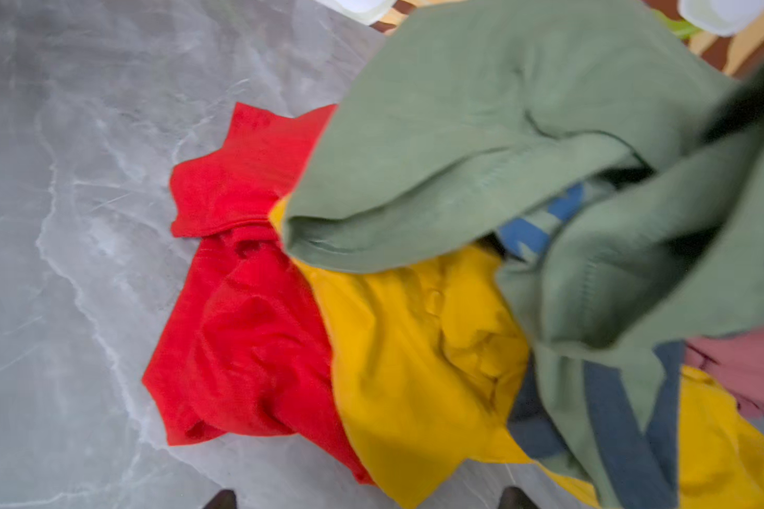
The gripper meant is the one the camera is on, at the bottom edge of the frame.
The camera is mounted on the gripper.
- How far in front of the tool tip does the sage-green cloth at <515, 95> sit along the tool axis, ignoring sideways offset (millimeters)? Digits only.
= 93
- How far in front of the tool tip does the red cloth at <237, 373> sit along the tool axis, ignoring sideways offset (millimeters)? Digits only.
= 81
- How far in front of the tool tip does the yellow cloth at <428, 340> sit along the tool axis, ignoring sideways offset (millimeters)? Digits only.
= 93
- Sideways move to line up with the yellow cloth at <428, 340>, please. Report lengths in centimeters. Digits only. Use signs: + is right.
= +3.4
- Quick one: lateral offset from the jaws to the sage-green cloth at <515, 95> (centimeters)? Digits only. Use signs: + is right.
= +5.9
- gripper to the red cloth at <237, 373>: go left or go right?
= left
